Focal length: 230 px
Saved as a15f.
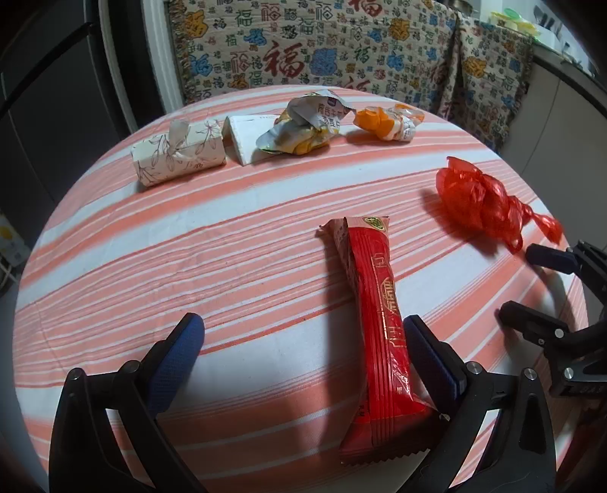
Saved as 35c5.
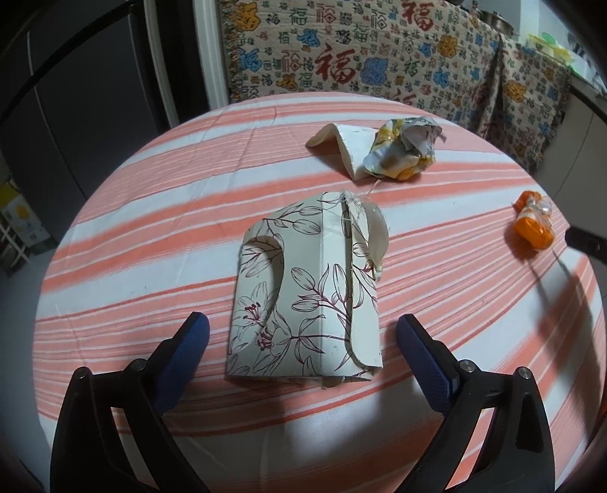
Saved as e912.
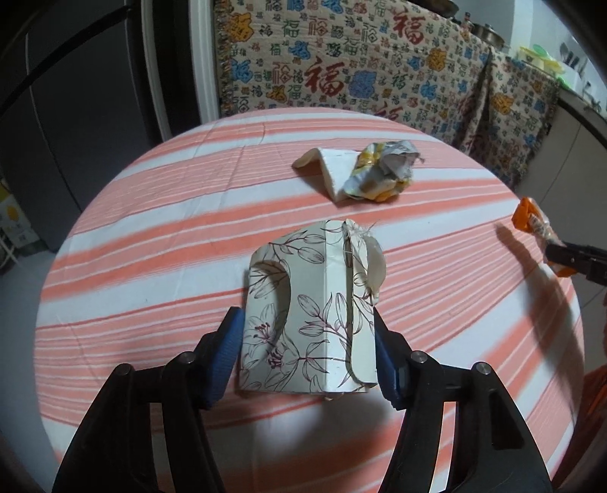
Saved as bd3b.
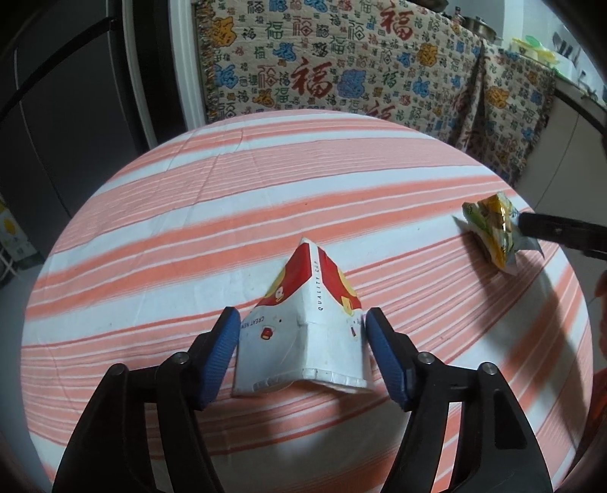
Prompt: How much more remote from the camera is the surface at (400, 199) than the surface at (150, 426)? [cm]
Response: 11.6

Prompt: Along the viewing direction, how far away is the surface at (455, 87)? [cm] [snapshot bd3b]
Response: 54.4

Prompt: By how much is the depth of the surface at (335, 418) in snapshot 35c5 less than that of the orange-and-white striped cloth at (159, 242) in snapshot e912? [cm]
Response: 7.4

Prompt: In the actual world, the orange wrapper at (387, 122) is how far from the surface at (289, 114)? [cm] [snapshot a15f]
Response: 9.6

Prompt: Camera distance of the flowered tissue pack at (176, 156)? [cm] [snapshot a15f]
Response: 14.9

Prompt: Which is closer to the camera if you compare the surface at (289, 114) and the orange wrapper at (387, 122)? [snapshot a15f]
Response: surface at (289, 114)

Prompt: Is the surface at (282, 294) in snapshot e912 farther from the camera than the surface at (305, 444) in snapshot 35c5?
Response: Yes

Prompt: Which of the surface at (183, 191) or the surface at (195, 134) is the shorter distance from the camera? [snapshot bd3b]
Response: surface at (183, 191)

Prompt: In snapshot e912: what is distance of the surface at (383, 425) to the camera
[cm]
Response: 9.3

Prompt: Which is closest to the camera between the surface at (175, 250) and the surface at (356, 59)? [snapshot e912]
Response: surface at (175, 250)

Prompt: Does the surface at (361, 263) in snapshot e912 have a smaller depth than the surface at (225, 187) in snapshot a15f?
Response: Yes

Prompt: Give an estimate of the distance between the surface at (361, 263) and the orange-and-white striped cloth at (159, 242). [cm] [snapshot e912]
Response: 14.5

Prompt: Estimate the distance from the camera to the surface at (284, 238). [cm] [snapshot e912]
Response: 12.5

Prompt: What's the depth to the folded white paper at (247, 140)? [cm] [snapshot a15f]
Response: 17.4

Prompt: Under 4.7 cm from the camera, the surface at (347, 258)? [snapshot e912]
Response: No

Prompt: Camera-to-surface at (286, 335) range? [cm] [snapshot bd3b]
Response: 9.5

